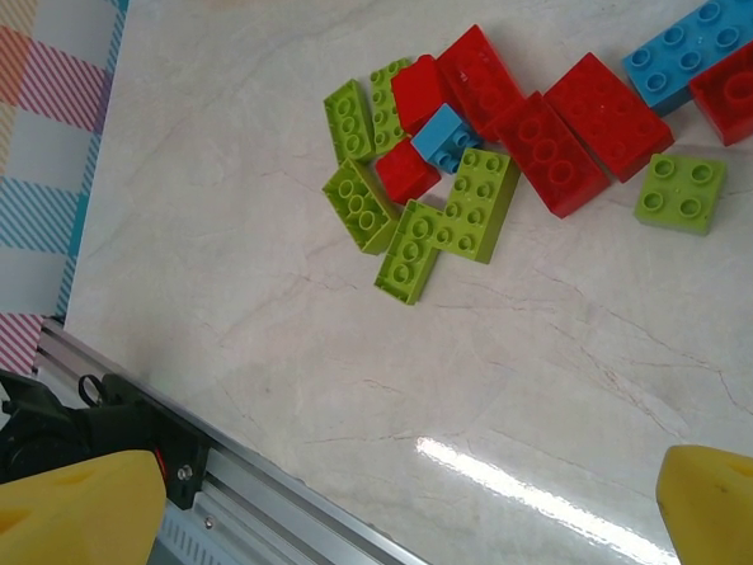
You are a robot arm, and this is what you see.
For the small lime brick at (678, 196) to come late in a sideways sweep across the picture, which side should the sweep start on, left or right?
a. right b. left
b.
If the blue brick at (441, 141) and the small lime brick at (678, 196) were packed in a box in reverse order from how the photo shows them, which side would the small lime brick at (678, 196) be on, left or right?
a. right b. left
b.
